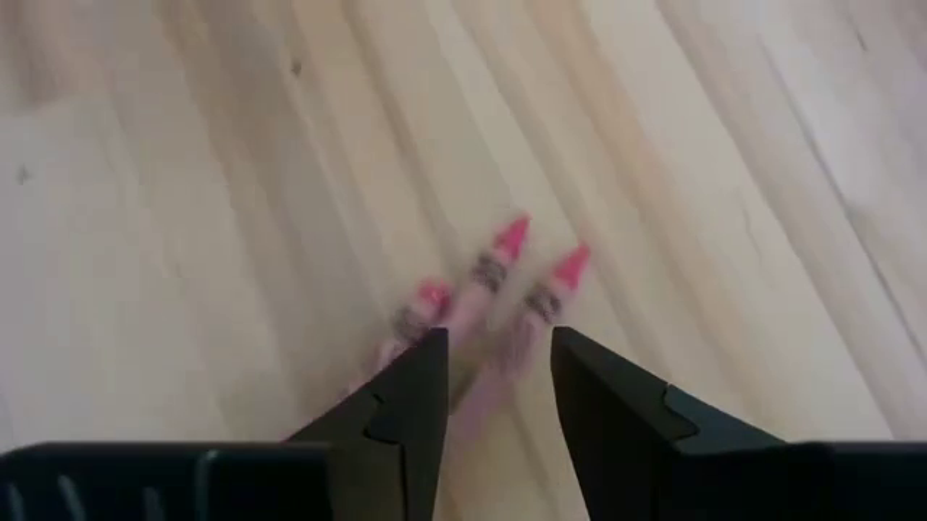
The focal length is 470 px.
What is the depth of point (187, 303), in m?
0.123
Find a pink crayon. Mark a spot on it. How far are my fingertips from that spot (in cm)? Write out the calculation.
Where the fingertips would meet: at (508, 344), depth ≈ 10.9 cm
Pink crayon: at (552, 294), depth ≈ 12.7 cm
Forward = object depth - fingertip depth = 12.7 - 10.9 = 1.8 cm
Right of the fingertips ≈ 1.4 cm
Down from the fingertips ≈ -1.0 cm
Distance = √(forward² + right² + down²) = √(1.8² + 1.4² + (-1.0)²) = 2.5 cm
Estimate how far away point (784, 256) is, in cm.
13.5
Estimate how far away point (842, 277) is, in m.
0.135
